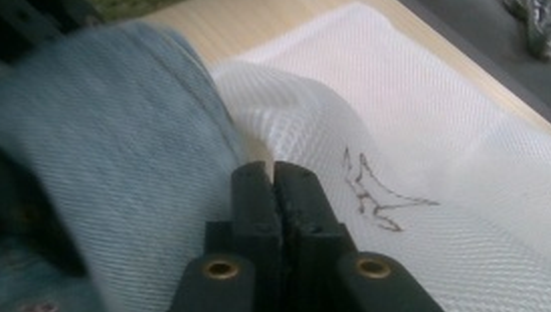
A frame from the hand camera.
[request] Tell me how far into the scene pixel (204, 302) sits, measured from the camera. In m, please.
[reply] About 0.061 m.
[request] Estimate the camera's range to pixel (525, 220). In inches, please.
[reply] About 14.4 in.
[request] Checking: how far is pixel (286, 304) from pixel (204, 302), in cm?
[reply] About 2.4 cm.
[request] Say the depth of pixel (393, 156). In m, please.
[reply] About 0.364 m.
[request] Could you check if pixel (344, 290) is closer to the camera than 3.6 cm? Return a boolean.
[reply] False
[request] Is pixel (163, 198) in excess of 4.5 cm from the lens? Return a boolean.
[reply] True
